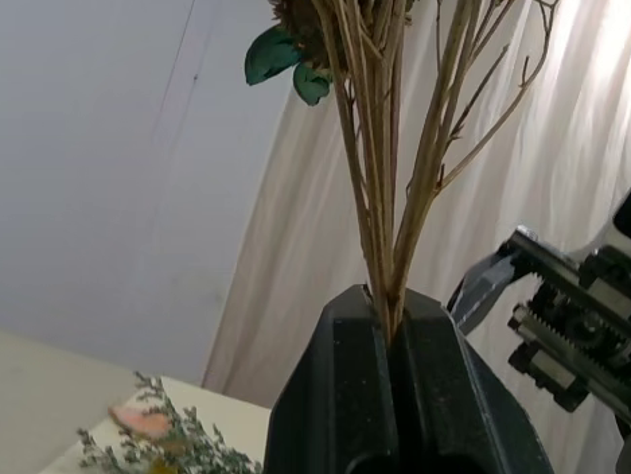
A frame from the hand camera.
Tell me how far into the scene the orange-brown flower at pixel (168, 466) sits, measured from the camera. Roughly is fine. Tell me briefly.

43 centimeters from the camera.

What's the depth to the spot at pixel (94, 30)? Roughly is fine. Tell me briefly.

90 centimeters or so.

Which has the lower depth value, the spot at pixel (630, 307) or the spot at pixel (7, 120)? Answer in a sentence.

The spot at pixel (630, 307) sits closer.

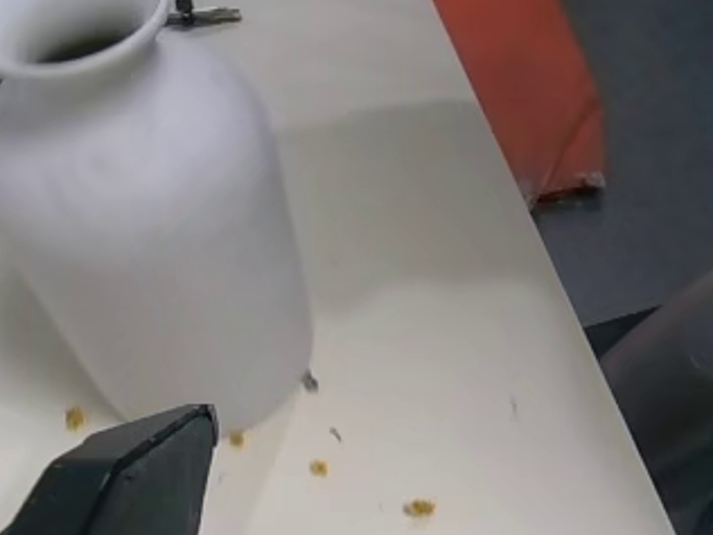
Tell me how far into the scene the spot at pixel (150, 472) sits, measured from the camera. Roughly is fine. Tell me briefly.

8 centimeters from the camera.

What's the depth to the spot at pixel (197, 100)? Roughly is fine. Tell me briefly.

22 centimeters or so.

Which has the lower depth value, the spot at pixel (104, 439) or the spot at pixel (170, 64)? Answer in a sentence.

The spot at pixel (104, 439) sits closer.

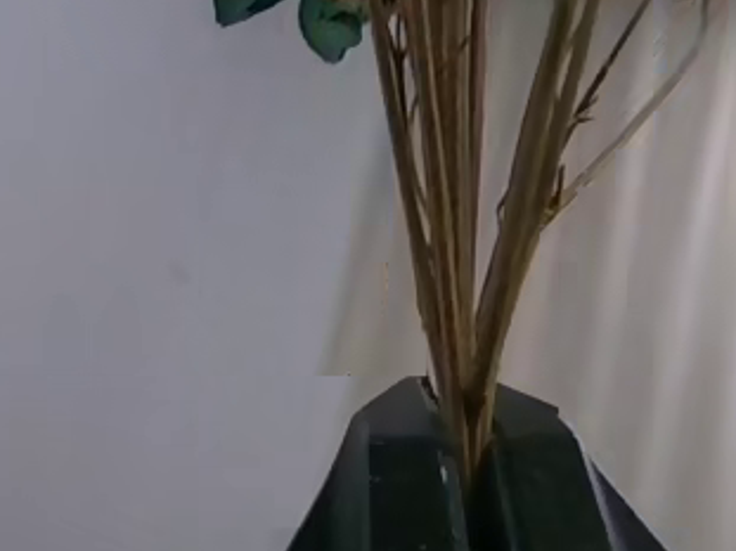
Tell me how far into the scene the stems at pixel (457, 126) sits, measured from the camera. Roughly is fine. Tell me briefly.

9 centimeters from the camera.

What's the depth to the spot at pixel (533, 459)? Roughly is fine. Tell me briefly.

7 centimeters or so.

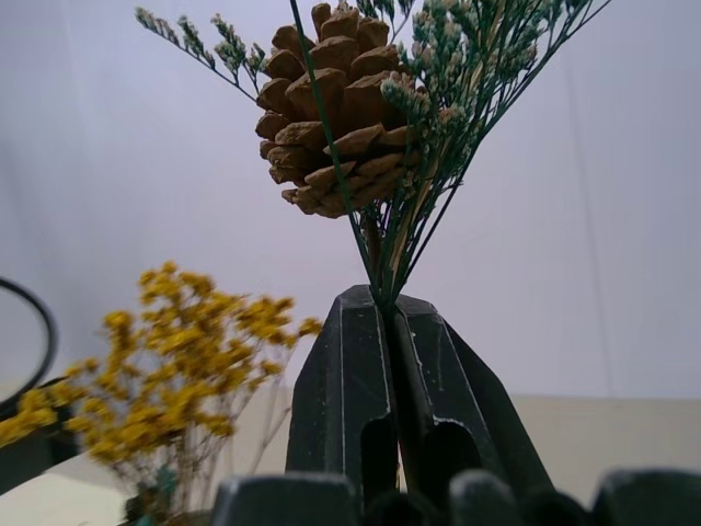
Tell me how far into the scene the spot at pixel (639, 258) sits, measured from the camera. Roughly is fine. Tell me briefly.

56 centimeters from the camera.

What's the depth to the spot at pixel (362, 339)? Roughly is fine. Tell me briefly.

7 centimeters or so.

